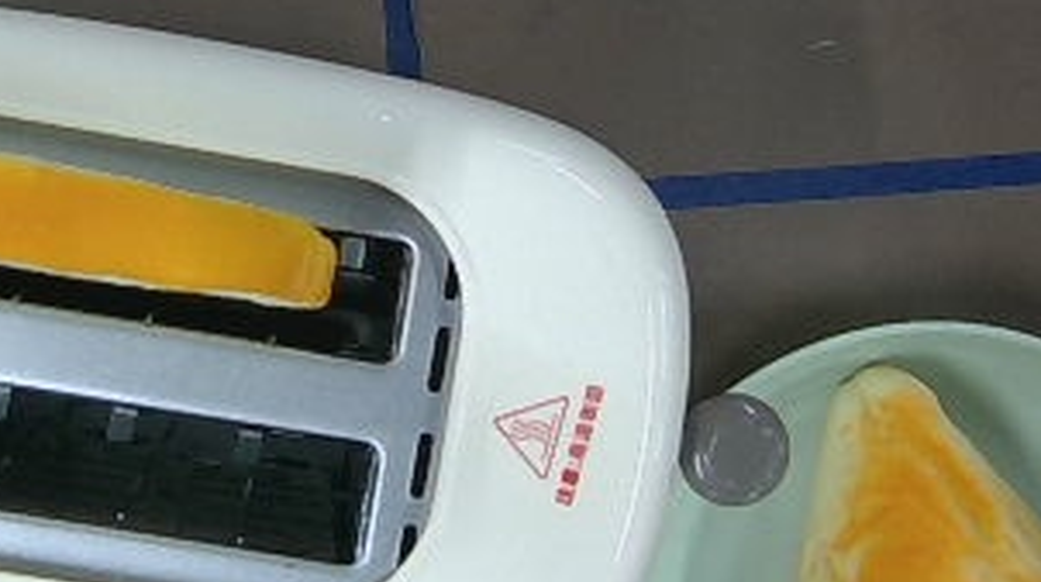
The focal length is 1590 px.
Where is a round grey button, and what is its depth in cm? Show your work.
Position in the image: (732, 449)
Edges: (734, 394), (734, 504)
Size in pixels = 504 - 394 = 110 px
Actual size ≈ 2.4 cm
Depth = focal length * actual size / size in pixels = 1590 * 2.4 / 110 = 34.7 cm
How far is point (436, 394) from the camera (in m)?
0.326
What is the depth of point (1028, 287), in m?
0.495
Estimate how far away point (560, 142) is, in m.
0.329
